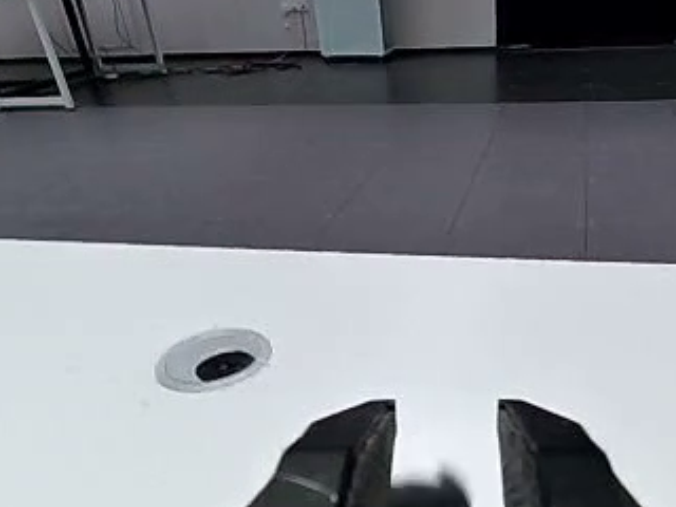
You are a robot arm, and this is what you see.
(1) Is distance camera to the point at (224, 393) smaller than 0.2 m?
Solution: no
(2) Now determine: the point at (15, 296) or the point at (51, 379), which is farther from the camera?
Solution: point at (15, 296)
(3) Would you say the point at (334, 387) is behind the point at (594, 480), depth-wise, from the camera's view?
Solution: yes
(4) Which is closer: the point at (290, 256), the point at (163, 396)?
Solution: point at (163, 396)
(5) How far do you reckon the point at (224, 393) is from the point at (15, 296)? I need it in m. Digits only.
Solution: 0.200
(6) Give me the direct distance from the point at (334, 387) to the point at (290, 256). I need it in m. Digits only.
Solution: 0.160
